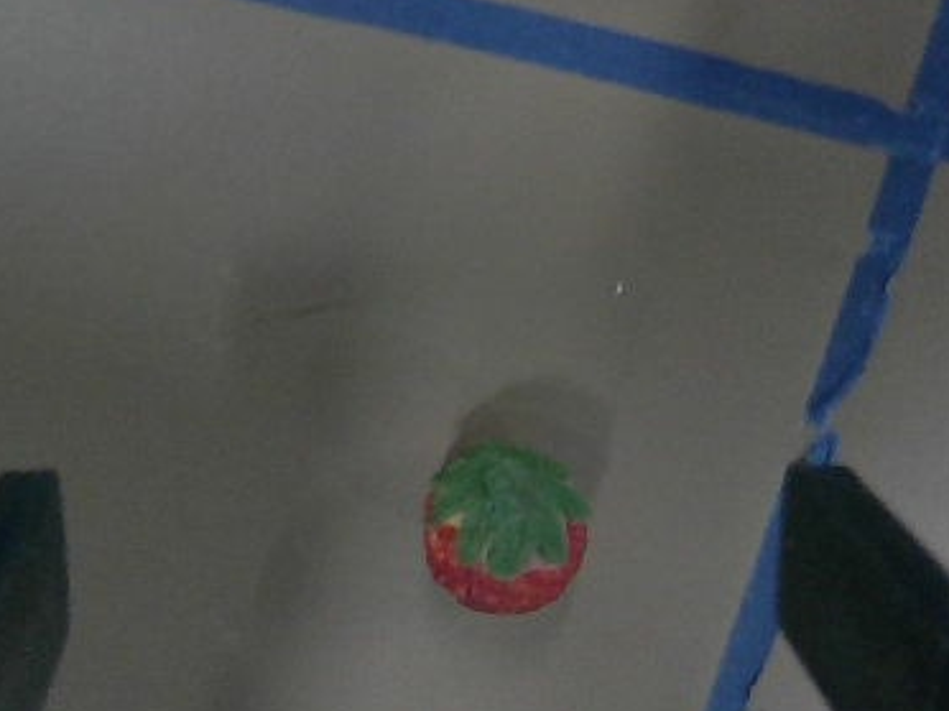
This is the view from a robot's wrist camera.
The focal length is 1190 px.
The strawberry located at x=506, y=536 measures 3.0 centimetres across.
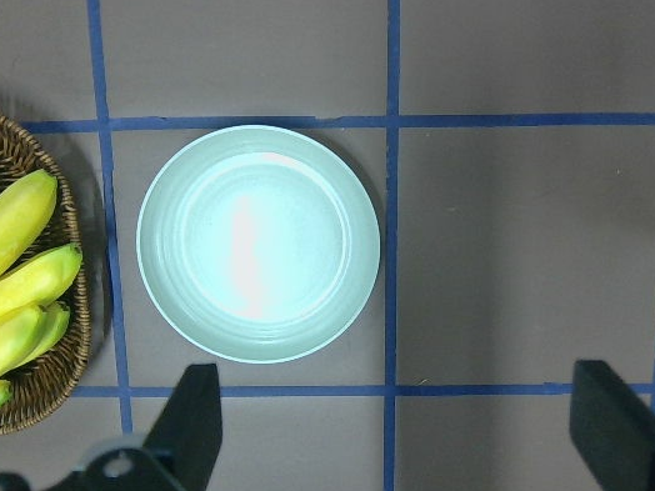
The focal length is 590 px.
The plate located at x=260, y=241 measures 19.8 centimetres across.
